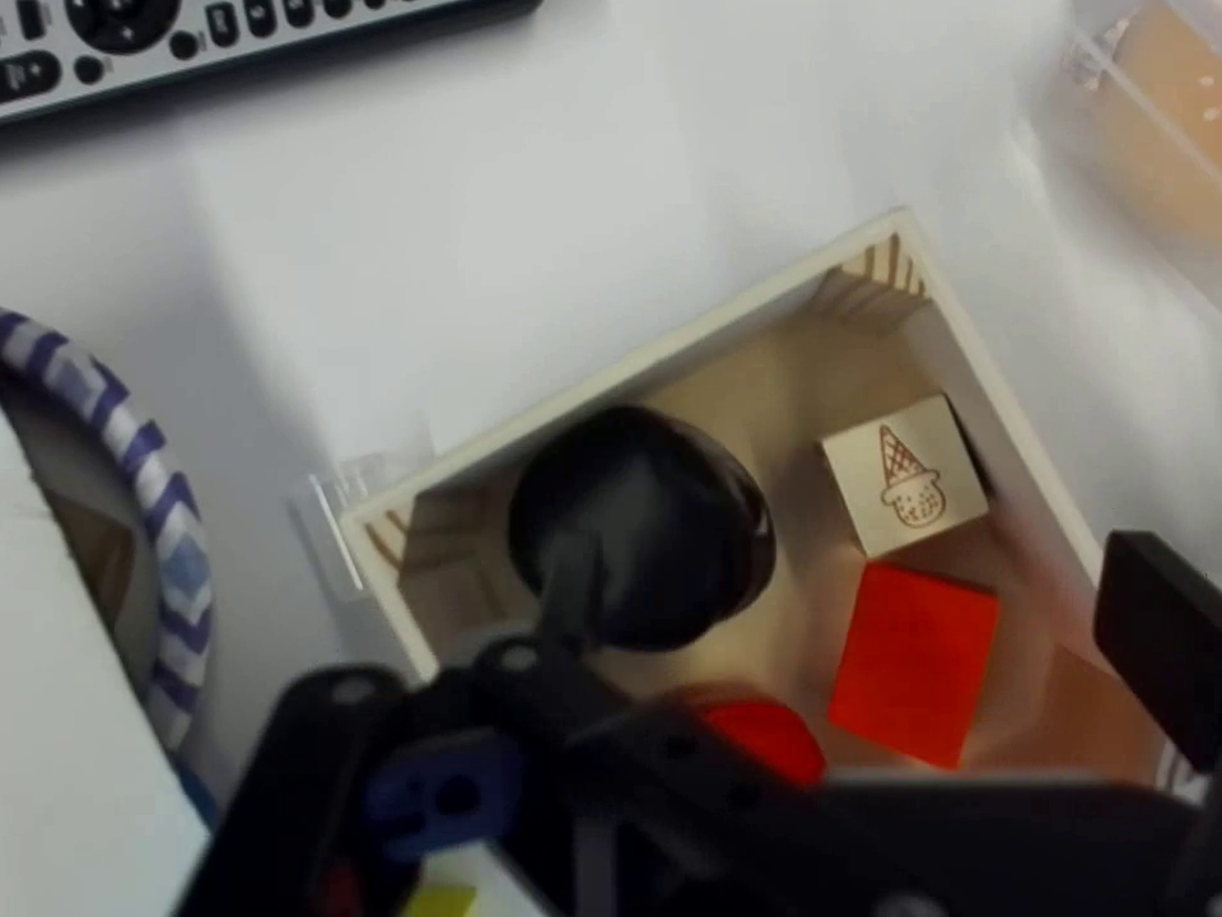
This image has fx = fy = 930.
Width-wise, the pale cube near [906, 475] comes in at 0.031 m.
